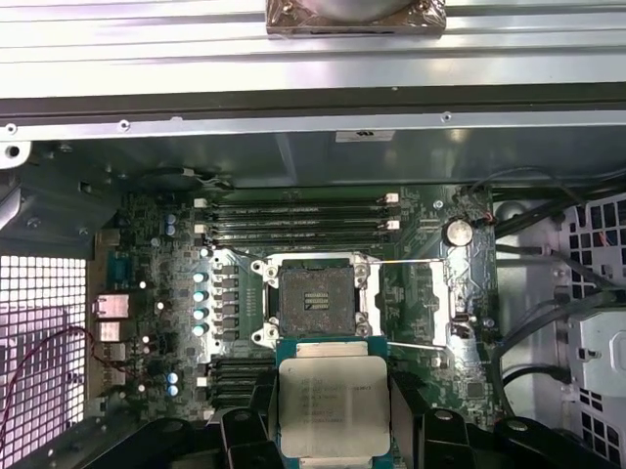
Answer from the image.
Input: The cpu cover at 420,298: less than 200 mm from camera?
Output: no
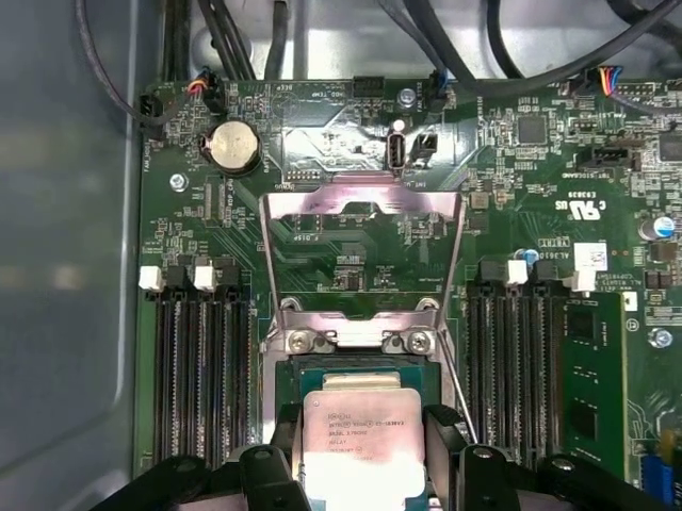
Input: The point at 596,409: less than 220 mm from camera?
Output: yes
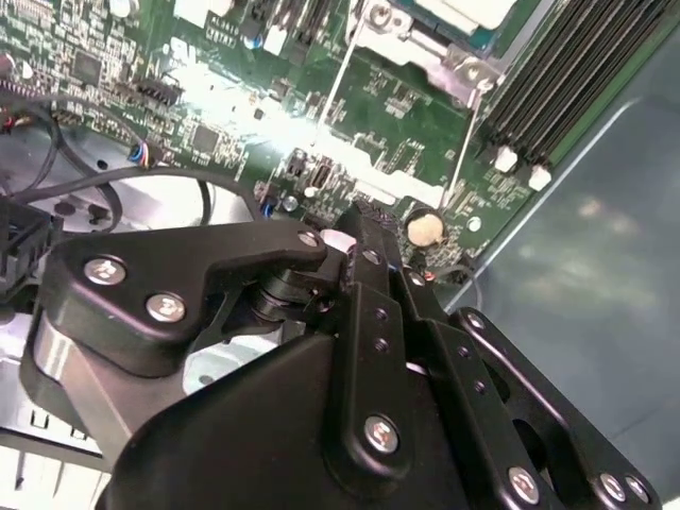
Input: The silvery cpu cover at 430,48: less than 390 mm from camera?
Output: yes
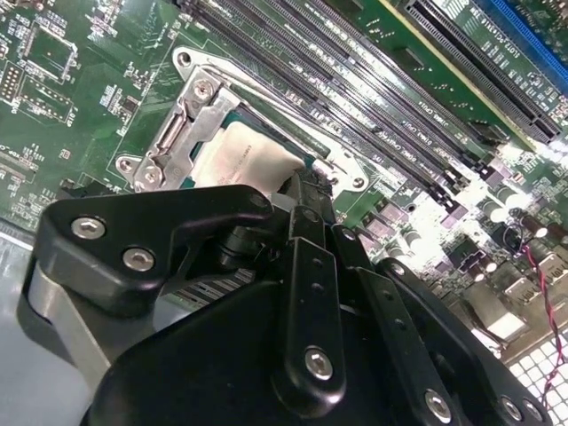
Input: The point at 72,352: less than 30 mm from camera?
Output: no
